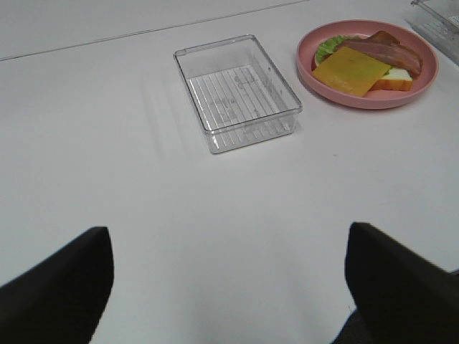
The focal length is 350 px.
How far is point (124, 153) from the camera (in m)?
0.480
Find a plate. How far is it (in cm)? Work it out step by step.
Pixel: (375, 99)
Edges: (297, 64), (437, 64)
Apparent size = 437 − 297 = 140 px
Real size ≈ 20.5 cm
Distance from the camera = focal length × real size / apparent size = 350 × 20.5 / 140 = 51.2 cm
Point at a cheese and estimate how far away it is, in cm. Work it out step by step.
Pixel: (349, 71)
Edges: (325, 60), (375, 83)
Apparent size = √((375 − 325)² + (83 − 60)²) = 55 px
Real size ≈ 8.2 cm
Distance from the camera = focal length × real size / apparent size = 350 × 8.2 / 55 = 52.2 cm
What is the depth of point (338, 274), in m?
0.360
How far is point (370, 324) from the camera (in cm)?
10.5
